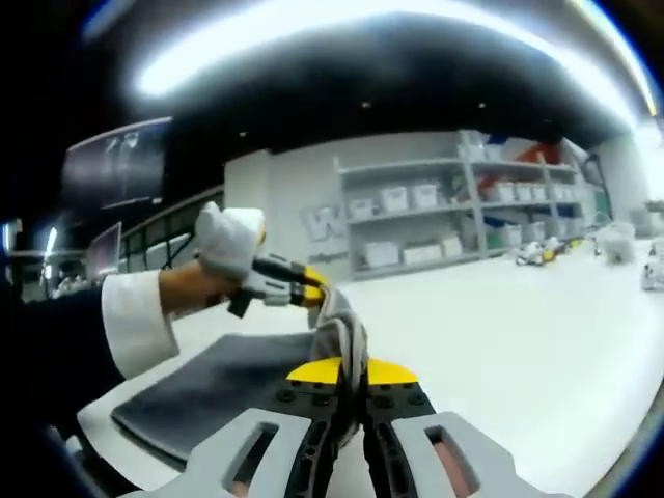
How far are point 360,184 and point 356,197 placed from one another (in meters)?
0.185

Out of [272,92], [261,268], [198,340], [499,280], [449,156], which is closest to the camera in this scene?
[261,268]

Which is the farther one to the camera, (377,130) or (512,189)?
(377,130)

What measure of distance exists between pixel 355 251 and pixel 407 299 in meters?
2.219

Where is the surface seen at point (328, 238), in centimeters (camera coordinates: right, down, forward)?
(-22.1, -26.9, 286.7)

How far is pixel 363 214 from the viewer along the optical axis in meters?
2.369

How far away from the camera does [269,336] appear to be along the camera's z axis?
1.435 ft

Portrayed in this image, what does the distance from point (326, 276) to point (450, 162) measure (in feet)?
6.876

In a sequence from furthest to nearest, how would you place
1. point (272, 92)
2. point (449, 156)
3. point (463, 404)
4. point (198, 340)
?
point (449, 156), point (272, 92), point (198, 340), point (463, 404)

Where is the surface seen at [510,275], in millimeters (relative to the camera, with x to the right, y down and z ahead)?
(557, 56, 591)

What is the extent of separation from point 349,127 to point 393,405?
3.304 m

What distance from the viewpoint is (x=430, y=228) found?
2773 millimetres

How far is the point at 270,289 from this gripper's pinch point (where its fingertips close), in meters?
0.161

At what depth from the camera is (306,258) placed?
2.875 meters

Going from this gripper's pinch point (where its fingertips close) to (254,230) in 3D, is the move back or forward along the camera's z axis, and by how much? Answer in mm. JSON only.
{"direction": "forward", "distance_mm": 84}

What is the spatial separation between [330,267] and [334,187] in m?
1.071

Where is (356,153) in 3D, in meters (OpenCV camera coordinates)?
(0.154, -1.484, 2.849)

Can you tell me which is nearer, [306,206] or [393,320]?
[393,320]

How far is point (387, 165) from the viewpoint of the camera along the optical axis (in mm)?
2196

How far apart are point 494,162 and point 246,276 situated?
2964 mm

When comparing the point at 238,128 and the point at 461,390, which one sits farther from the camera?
the point at 238,128

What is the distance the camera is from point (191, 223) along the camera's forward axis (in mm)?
3355

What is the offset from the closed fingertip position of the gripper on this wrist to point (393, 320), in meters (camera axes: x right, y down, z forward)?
(0.089, 0.072, 0.313)

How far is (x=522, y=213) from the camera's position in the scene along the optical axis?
8.640ft

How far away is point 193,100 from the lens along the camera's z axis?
1.543 meters

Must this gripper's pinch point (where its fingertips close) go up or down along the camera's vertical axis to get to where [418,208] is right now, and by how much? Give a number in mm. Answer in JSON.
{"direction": "up", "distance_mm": 585}

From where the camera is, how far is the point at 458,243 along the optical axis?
7.920 feet
